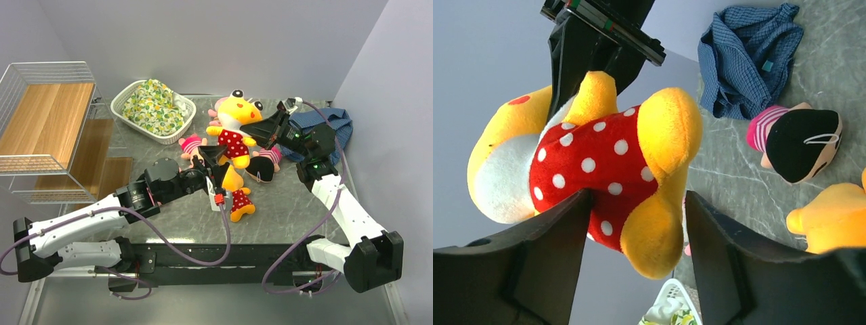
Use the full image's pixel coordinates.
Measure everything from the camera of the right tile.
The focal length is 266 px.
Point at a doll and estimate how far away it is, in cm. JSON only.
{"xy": [802, 142], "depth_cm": 36.9}
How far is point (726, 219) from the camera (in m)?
0.100
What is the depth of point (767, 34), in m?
0.570
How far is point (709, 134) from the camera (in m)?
0.743
